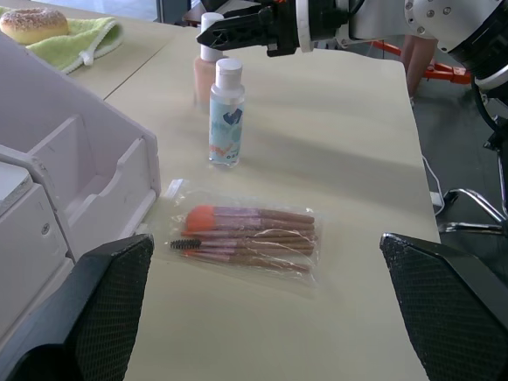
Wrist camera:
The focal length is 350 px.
**Question:** Tell me how wide the white cap near (228,67) is. I need it in centimeters.
**Answer:** 2.1 cm

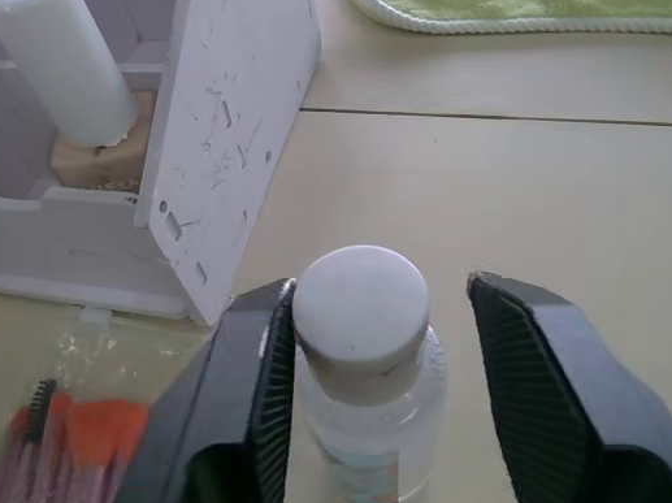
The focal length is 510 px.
**Question:** Tell me how wide the white round cap near (359,306) is.
a) 1.0 cm
b) 2.2 cm
**Answer:** b) 2.2 cm

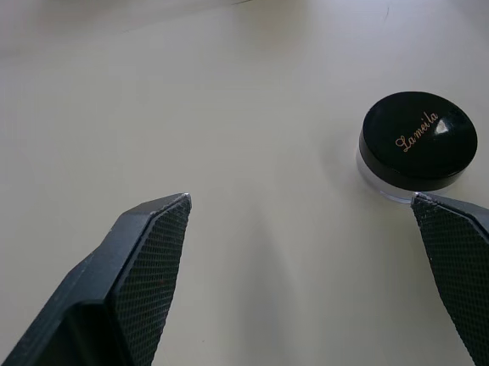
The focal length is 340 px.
**Question:** Tell me how wide the black compact near (418,142) is.
a) 5.1 cm
b) 2.7 cm
c) 9.7 cm
**Answer:** a) 5.1 cm

